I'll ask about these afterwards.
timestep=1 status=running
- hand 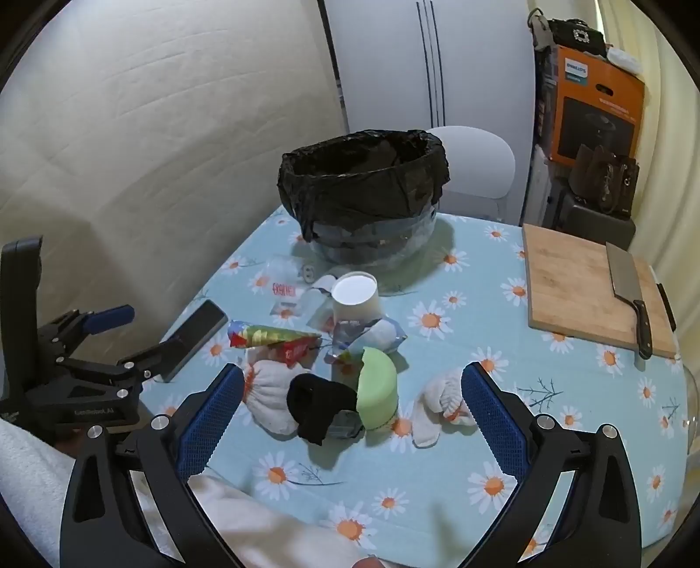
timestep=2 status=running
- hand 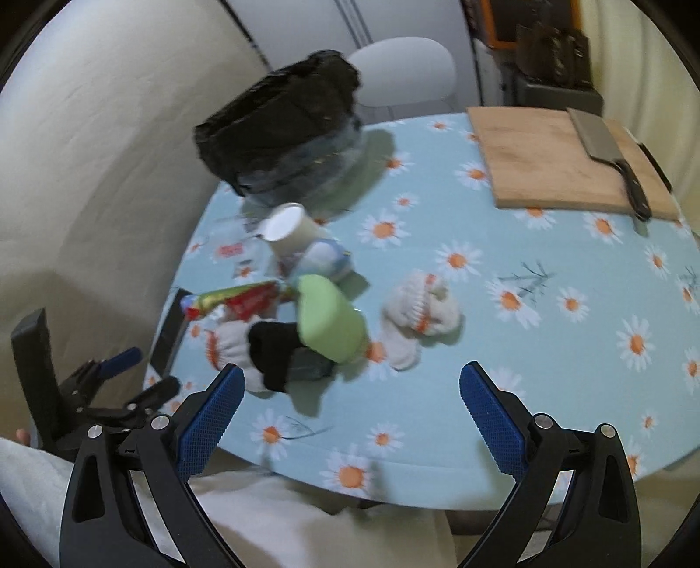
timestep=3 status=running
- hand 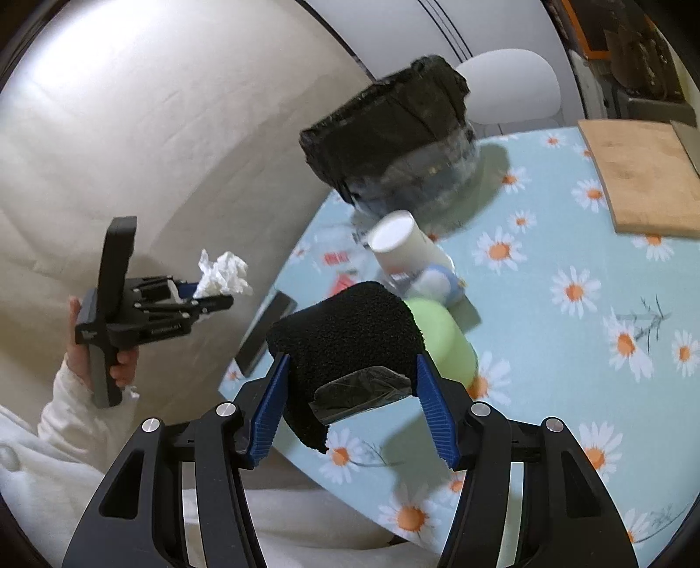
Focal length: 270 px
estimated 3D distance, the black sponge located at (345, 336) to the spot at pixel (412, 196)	269 mm
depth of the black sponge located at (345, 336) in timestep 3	122 mm
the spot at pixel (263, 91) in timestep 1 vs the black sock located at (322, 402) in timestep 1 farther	The spot at pixel (263, 91) in timestep 1
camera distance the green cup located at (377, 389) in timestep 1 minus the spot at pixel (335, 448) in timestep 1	-38 mm
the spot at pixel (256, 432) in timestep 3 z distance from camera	69 mm
